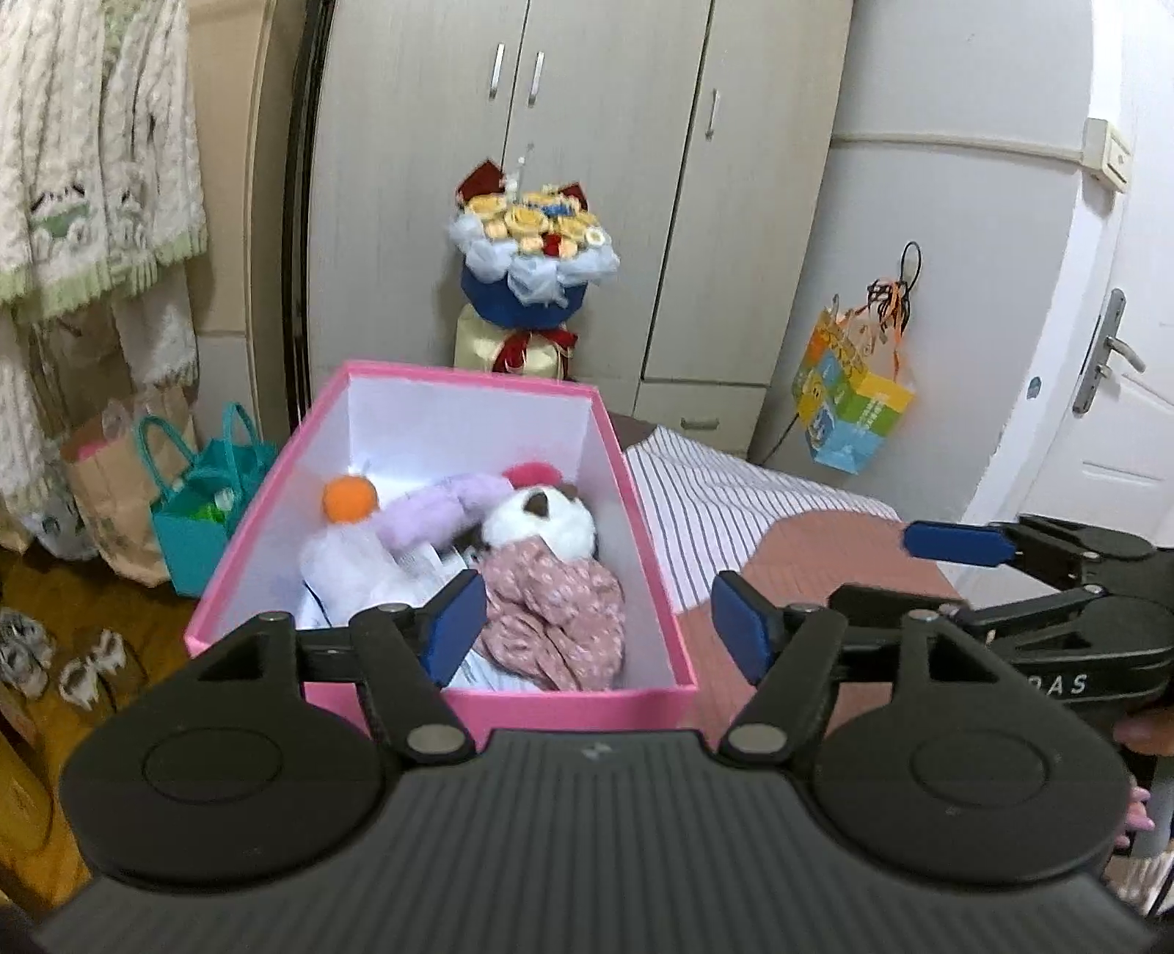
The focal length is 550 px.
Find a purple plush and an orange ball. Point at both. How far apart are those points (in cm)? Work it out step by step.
Purple plush: at (434, 514), depth: about 30.5 cm
Orange ball: at (348, 498), depth: about 35.9 cm
Offset in the image plane: about 8.1 cm
Depth offset = 35.9 - 30.5 = 5.4 cm
Distance = sqrt(offset in the image plane^2 + depth offset^2) = sqrt(8.1^2 + 5.4^2) = 9.7 cm
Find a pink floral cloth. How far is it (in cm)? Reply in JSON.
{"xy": [556, 617], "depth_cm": 28.9}
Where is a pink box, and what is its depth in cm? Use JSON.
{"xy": [405, 425], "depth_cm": 42.6}
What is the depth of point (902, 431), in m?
0.863
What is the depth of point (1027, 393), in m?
0.612
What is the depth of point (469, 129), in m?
0.838
